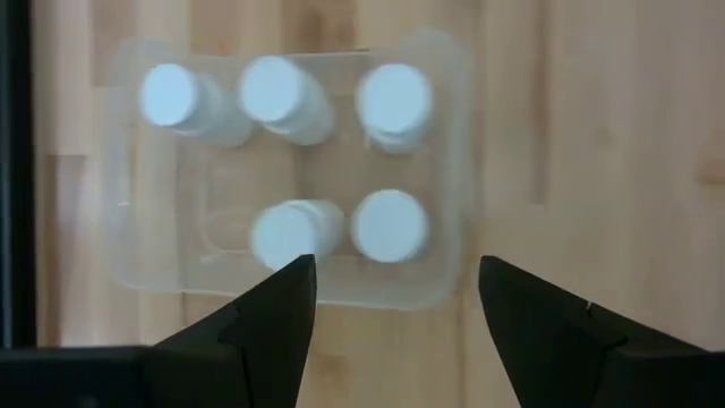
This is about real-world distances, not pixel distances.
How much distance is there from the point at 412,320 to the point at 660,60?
24.0 cm

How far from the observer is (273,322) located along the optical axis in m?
0.07

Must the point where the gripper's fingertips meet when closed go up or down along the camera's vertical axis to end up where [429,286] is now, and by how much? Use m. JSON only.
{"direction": "down", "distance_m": 0.036}

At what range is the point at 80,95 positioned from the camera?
30.2 centimetres

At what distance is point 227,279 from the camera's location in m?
0.28

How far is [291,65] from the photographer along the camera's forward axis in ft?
0.64

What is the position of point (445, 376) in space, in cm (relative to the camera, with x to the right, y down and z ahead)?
(5.6, 11.8, 25.5)

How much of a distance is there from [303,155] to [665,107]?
0.813 feet

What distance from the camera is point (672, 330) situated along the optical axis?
0.23 metres

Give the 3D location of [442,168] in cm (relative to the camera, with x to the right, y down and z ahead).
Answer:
(5.4, -2.8, 26.0)

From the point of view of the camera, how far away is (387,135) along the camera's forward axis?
192mm

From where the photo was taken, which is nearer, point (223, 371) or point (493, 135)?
point (223, 371)

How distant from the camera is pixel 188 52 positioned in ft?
0.95

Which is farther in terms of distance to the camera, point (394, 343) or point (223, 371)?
point (394, 343)

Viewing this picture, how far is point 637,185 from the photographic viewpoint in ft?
0.79

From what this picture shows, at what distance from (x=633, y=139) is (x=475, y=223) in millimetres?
117

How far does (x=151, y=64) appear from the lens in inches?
11.53

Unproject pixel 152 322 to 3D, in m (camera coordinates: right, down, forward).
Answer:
(-0.171, 0.092, 0.292)

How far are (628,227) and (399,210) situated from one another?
0.542 ft

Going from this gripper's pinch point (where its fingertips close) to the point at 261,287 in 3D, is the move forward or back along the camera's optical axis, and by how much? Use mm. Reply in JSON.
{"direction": "back", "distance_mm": 26}

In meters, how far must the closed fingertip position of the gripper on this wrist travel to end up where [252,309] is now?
0.05

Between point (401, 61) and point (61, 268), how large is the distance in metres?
0.33

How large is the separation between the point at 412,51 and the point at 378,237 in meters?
0.15

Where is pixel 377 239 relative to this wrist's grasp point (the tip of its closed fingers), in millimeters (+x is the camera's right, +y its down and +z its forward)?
(-4, -3, 78)

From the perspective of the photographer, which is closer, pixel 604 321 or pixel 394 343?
pixel 604 321
